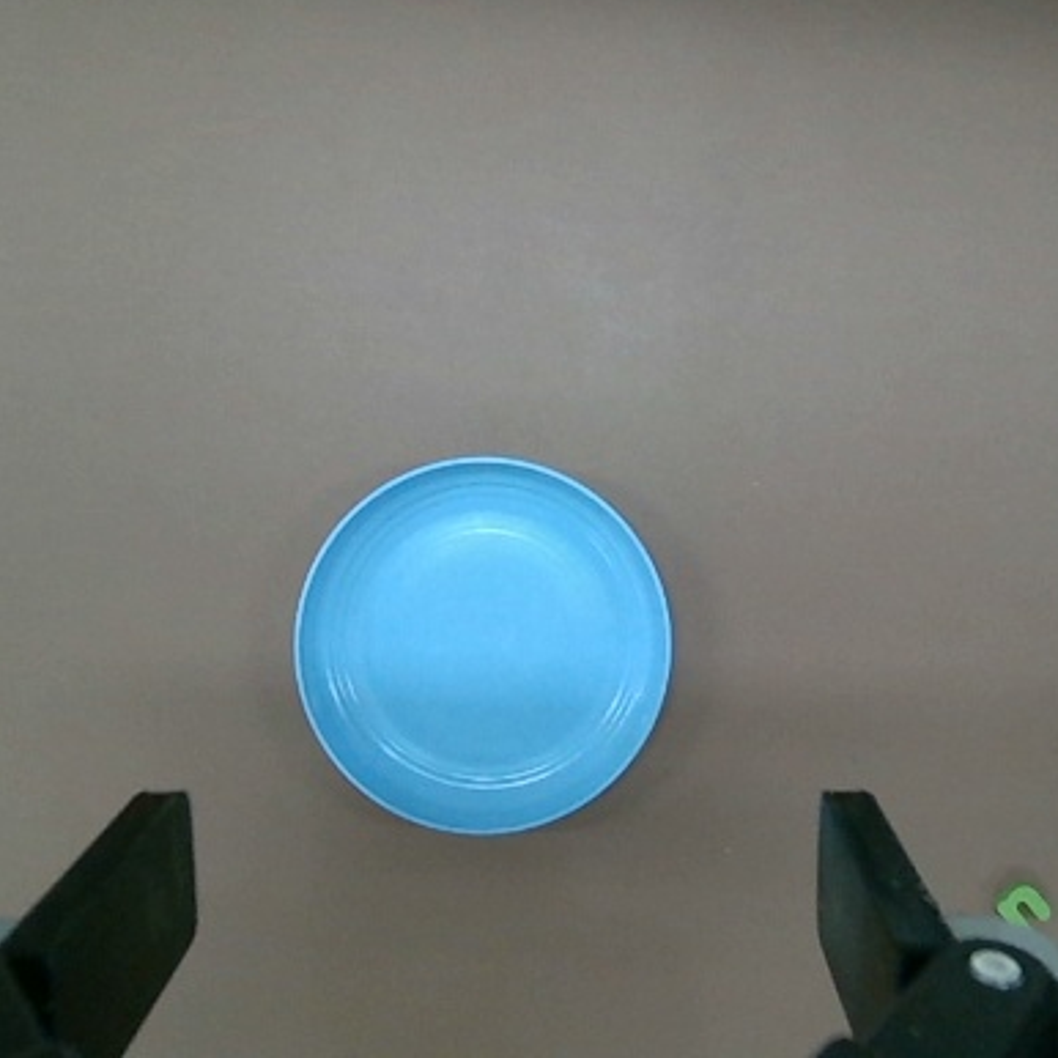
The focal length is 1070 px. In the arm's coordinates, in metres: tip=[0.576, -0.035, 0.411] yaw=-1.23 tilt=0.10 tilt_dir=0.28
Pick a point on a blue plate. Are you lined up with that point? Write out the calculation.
Blue plate: at (486, 618)
Going straight down, the gripper lands at: (555, 535)
Error right in the image ≈ -0.038 m
Error up in the image ≈ -0.044 m
Image right, in the arm's axes = (cos(yaw), sin(yaw)) = (cos(-1.23), sin(-1.23)) = (0.334, -0.942)
Image up, in the arm's axes = (-sin(yaw), cos(yaw)) = (0.942, 0.334)
Move = error right × image right + error up × image up = -0.038 × (0.334, -0.942) + (-0.044) × (0.942, 0.334) = (-0.054, 0.021) m
Goal = tip + move = (0.576, -0.035) + (-0.054, 0.021) = (0.522, -0.014) m
Length of the move = √((-0.054)² + 0.021²) = 0.058 m
Lined up (within 0.02 m)? 0.058 ≥ 0.02, so no
